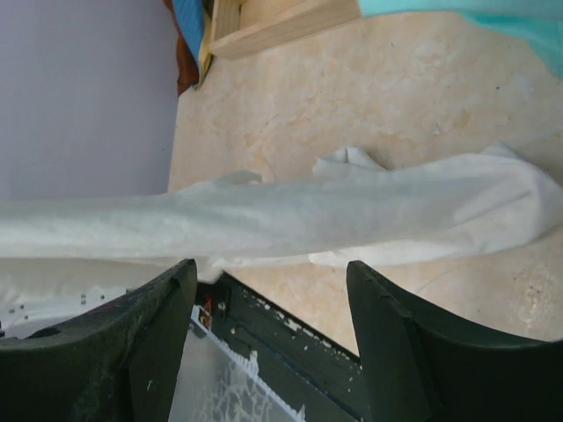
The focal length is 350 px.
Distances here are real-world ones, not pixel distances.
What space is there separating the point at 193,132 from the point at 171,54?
235 millimetres

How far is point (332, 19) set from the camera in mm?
434

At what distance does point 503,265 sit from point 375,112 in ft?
0.69

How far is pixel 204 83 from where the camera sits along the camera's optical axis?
724 mm

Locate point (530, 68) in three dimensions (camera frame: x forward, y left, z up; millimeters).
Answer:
(285, -209, 122)

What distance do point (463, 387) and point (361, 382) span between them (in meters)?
0.38

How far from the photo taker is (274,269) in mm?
531

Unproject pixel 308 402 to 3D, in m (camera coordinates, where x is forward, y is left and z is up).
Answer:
(0.458, -0.036, -0.252)

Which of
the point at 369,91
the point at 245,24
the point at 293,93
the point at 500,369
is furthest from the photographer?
the point at 245,24

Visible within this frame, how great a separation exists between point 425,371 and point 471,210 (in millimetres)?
248

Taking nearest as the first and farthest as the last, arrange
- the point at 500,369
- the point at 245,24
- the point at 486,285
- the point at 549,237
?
the point at 500,369, the point at 549,237, the point at 486,285, the point at 245,24

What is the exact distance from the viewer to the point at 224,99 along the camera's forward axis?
2.164 ft

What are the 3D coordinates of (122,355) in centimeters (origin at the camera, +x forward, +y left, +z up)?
(8.1, 3.8, -3.4)

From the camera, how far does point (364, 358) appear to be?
0.12 metres

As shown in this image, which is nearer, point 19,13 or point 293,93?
point 293,93

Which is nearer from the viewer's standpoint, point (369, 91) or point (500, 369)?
point (500, 369)

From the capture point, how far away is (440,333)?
0.238 ft

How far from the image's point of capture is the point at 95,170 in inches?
31.06

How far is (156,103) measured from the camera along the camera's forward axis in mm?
838

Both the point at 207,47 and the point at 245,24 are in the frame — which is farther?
the point at 207,47

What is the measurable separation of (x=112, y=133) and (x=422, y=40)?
2.275ft

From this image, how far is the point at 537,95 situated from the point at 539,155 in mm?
50

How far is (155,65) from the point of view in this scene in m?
0.82
